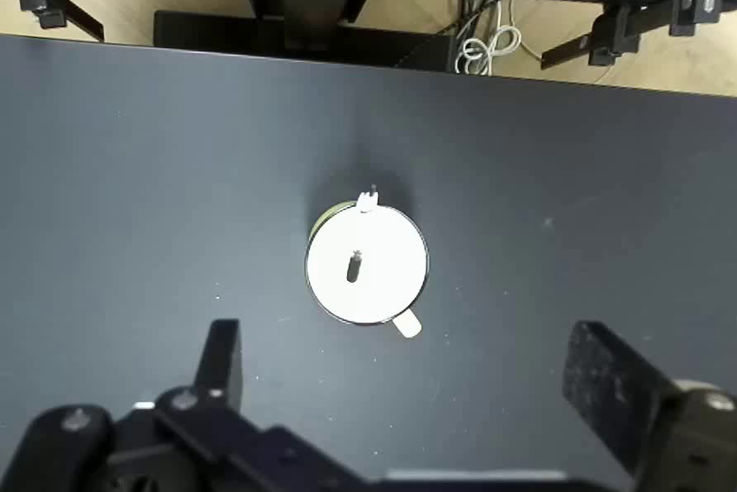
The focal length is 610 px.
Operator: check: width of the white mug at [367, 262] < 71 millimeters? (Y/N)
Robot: N
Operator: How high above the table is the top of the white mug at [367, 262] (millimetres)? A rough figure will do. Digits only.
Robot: 87
